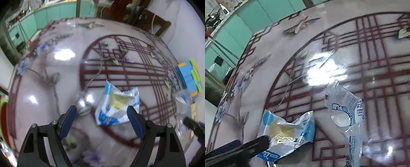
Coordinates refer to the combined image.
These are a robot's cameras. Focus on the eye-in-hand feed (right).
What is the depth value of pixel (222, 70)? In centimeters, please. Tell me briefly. Pixel (222, 70) lies at roughly 209.5 centimeters from the camera.
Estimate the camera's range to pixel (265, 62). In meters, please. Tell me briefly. The camera sees pixel (265, 62) at a depth of 0.469 meters.
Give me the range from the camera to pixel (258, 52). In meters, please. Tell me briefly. Pixel (258, 52) lies at roughly 0.544 meters from the camera.
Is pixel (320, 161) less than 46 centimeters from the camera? yes
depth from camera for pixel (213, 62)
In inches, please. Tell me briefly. Along the camera's viewing axis, pixel (213, 62) is 77.4 inches out.
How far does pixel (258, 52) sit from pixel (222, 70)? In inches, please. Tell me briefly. The distance separating pixel (222, 70) and pixel (258, 52) is roughly 72.2 inches.
